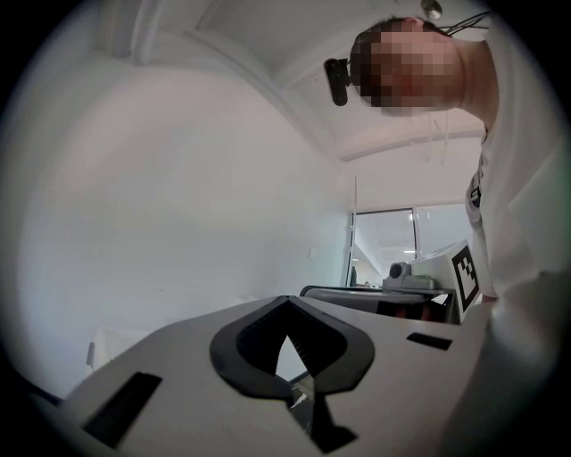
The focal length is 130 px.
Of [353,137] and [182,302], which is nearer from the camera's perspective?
[182,302]

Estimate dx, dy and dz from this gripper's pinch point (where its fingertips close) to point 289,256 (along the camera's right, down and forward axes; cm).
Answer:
(2.0, 15.8, 89.2)

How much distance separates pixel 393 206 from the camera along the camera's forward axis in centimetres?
160.5

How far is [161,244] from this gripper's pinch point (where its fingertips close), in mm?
640

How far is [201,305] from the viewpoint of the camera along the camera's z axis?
544 mm

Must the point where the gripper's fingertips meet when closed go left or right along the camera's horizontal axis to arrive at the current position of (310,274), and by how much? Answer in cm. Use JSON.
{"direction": "right", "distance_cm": 21.1}

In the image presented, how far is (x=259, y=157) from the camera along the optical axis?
85.1 centimetres

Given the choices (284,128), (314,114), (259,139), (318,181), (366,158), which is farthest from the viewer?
(366,158)

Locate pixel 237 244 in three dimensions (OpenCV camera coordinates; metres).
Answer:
(-0.266, 0.086, 0.720)

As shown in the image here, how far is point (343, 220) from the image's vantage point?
1.78m

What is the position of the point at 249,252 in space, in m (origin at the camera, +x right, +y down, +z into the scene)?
(-0.213, 0.138, 0.767)

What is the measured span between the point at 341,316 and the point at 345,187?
2262 millimetres

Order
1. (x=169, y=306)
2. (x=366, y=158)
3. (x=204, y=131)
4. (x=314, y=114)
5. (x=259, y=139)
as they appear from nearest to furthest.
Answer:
1. (x=169, y=306)
2. (x=204, y=131)
3. (x=259, y=139)
4. (x=314, y=114)
5. (x=366, y=158)

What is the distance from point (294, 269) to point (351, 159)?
7.566 feet

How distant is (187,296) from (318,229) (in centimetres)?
117.3

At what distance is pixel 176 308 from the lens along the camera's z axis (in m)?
0.46

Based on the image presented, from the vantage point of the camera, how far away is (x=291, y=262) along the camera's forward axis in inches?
39.76

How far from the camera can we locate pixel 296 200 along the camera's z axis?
110.6 centimetres

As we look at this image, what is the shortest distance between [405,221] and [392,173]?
2.536 feet

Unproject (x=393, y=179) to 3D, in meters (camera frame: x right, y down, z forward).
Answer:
(1.648, -0.746, 1.663)

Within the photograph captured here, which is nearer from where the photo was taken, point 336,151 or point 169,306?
point 169,306

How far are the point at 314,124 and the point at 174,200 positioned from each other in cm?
204.5

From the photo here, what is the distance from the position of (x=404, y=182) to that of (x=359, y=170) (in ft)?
2.54

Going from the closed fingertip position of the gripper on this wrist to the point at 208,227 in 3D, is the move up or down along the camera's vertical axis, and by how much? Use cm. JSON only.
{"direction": "up", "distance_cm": 6.1}

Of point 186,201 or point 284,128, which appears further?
point 284,128

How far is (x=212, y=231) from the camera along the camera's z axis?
0.63 meters

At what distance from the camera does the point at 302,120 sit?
144.3 centimetres
